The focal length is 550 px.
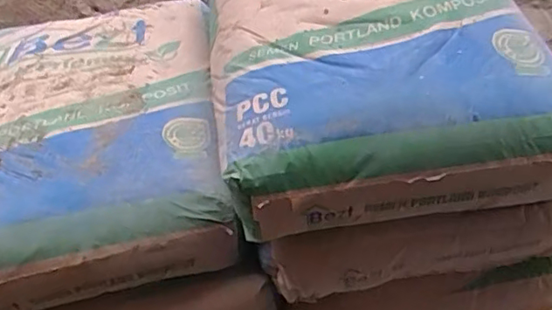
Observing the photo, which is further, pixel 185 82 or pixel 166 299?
pixel 185 82

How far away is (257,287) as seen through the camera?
0.622m

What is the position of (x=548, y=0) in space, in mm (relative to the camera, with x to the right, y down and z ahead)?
(719, -408, 1400)

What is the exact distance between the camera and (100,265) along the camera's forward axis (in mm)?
571

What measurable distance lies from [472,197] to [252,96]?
0.773 feet

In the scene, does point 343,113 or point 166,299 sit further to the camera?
point 166,299

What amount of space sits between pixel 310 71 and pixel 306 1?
11.5 cm

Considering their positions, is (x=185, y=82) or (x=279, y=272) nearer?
(x=279, y=272)

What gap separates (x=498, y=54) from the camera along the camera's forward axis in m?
0.548

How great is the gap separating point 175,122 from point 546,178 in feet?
1.331

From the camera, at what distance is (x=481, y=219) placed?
0.579m

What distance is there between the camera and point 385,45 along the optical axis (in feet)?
1.818

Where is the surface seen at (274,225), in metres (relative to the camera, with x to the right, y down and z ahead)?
(-0.001, 0.067, 0.526)

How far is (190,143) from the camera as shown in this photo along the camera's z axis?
2.087 ft

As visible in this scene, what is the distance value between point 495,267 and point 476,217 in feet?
0.360

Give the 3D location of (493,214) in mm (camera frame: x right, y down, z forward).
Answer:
(230, 63, 575)

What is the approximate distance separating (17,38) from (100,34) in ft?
0.478

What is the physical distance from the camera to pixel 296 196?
19.67 inches

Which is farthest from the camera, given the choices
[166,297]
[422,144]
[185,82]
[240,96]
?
[185,82]

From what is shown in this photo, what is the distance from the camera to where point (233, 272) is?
62.5 cm

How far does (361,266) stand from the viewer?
0.586m

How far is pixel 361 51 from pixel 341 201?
0.155 meters

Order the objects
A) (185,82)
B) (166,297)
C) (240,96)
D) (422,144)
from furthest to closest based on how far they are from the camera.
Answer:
(185,82) > (166,297) > (240,96) > (422,144)
